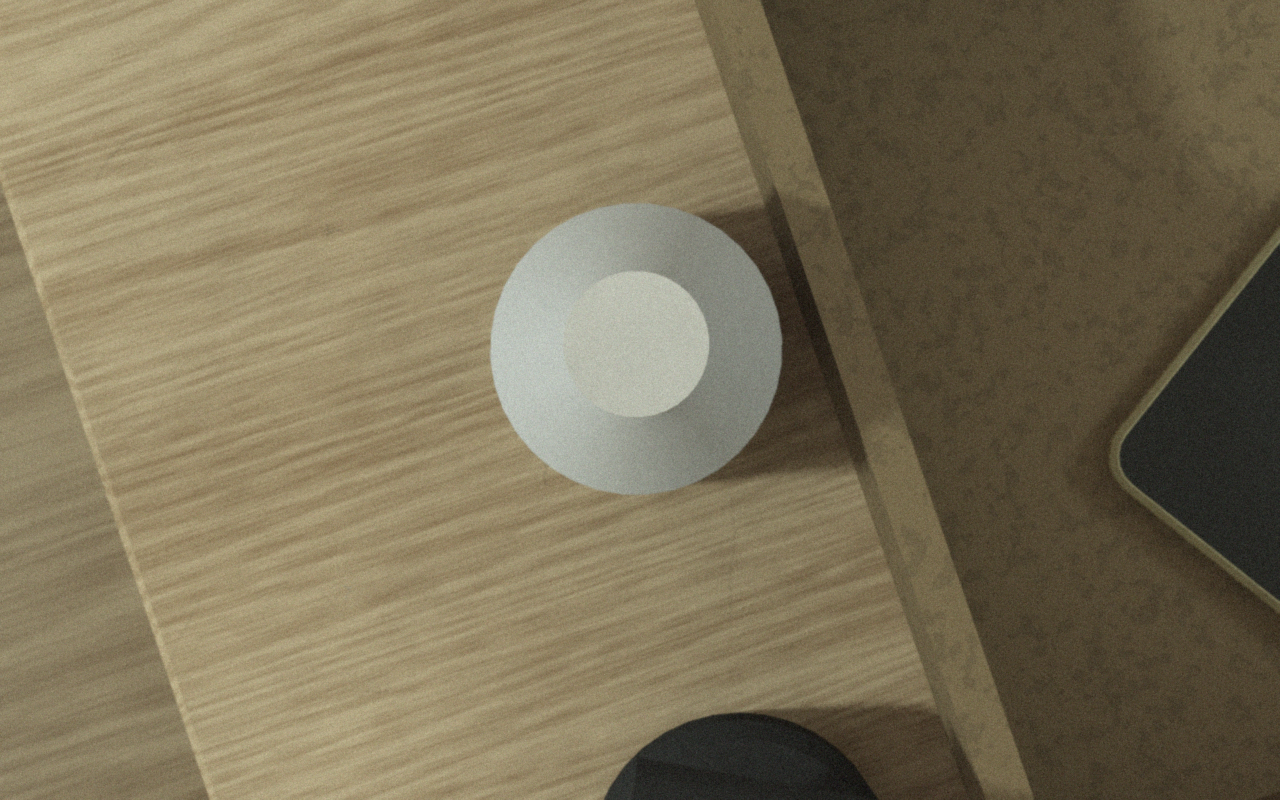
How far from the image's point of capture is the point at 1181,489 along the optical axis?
94.0 centimetres

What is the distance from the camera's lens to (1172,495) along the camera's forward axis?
940 mm

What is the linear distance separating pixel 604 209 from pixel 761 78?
0.167 feet

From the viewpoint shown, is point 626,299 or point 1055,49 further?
point 1055,49

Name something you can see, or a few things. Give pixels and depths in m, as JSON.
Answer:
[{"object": "bottle", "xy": [636, 348], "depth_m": 0.813}]

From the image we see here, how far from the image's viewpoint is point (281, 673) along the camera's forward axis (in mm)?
950

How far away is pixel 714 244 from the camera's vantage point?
2.789 feet

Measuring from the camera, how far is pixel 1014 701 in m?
0.947

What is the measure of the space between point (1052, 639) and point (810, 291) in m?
0.121

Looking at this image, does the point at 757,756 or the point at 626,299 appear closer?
the point at 626,299

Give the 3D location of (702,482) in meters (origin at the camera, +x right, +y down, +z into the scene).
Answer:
(0.015, 0.020, 0.951)

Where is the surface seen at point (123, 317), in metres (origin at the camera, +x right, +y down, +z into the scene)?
(-0.124, -0.020, 0.951)

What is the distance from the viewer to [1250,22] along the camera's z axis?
37.37 inches

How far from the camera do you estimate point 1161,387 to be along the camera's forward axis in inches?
37.02

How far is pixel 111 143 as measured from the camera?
0.952m

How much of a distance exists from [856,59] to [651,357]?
0.162 m

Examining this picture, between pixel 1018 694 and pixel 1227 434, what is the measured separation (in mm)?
79
